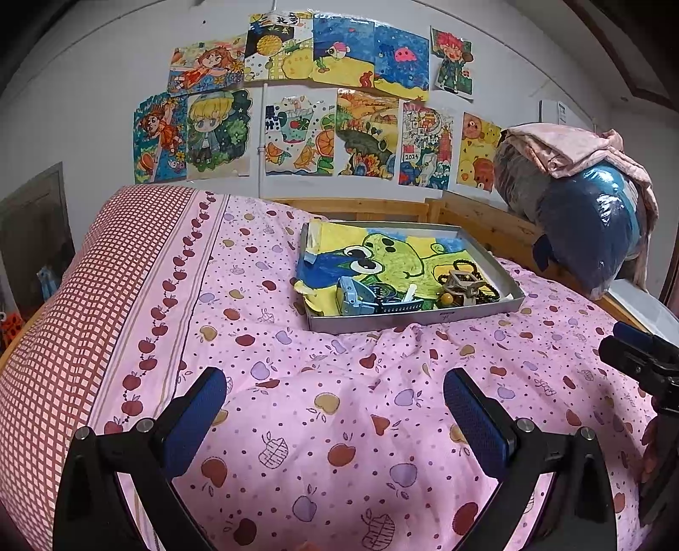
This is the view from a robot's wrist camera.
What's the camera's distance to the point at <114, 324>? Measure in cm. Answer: Roughly 20 cm from the viewpoint.
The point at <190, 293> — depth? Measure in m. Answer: Maybe 0.29 m.
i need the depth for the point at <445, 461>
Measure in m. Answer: Approximately 0.13 m.
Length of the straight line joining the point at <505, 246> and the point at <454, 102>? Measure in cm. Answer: Somewhere around 73 cm.
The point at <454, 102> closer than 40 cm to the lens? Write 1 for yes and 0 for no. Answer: 0
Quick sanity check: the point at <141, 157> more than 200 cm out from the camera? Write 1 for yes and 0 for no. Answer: 0
